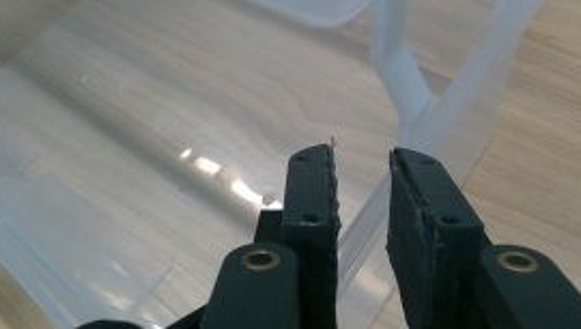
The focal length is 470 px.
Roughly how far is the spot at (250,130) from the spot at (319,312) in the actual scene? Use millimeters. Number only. 186
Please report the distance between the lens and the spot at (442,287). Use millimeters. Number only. 75
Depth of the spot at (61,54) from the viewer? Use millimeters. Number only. 332
